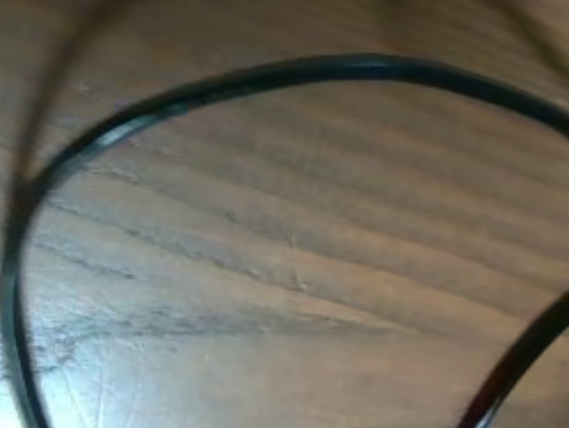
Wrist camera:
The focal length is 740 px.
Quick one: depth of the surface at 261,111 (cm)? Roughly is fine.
16 cm from the camera.
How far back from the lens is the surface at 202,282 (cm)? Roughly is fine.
16 cm from the camera.
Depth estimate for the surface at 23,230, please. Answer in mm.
The surface at 23,230 sits about 146 mm away.
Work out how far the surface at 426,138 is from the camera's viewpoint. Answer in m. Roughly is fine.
0.17 m, roughly.
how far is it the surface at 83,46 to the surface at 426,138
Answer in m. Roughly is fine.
Approximately 0.08 m.
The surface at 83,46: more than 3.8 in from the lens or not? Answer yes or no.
Yes.
